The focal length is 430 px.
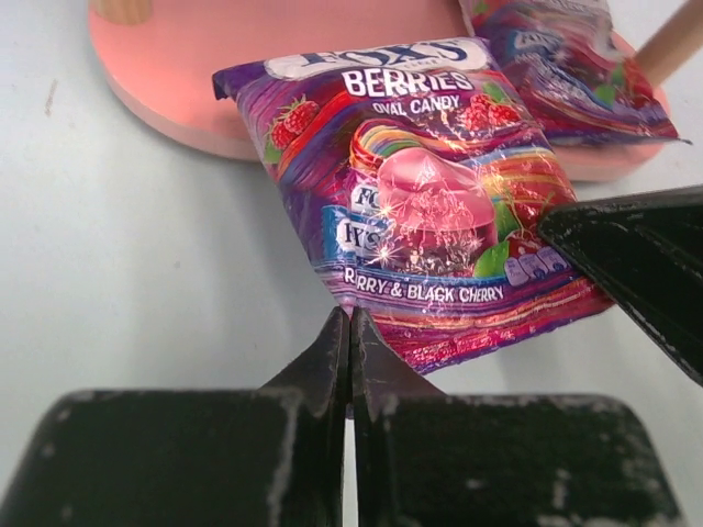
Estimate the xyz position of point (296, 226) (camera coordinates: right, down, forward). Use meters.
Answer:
(-0.021, -0.014, 0.152)

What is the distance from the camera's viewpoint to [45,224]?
201mm

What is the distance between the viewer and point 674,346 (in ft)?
0.479

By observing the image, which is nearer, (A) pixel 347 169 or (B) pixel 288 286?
(A) pixel 347 169

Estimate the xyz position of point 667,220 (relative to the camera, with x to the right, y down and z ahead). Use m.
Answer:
(0.106, -0.016, 0.144)

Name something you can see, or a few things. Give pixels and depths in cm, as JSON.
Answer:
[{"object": "purple bag", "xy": [571, 76], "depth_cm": 24.5}, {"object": "bottom board", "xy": [164, 76], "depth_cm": 22.0}]

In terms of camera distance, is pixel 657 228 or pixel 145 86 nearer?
pixel 657 228

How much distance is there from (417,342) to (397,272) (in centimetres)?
2.6

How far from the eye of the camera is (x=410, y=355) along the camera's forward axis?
5.89 inches

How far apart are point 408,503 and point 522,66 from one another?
26.6cm

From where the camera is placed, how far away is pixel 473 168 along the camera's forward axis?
16.5 centimetres

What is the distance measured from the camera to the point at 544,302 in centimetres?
16.7

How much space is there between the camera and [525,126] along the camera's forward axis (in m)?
0.177

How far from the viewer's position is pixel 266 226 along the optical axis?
0.229 meters

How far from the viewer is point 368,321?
12.7cm

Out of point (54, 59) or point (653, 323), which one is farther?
point (54, 59)
